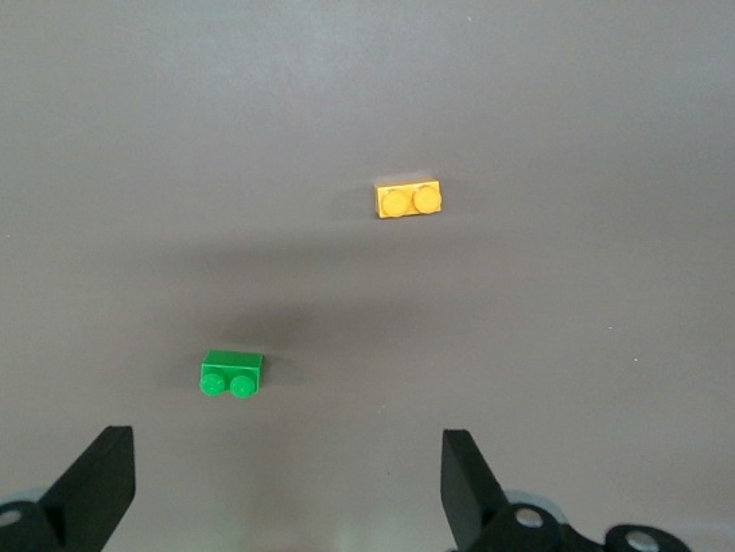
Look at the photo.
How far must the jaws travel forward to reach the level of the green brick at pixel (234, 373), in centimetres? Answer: Approximately 39.5 centimetres
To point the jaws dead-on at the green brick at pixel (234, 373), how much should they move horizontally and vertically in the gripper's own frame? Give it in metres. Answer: Left: 0.087 metres and down: 0.115 metres
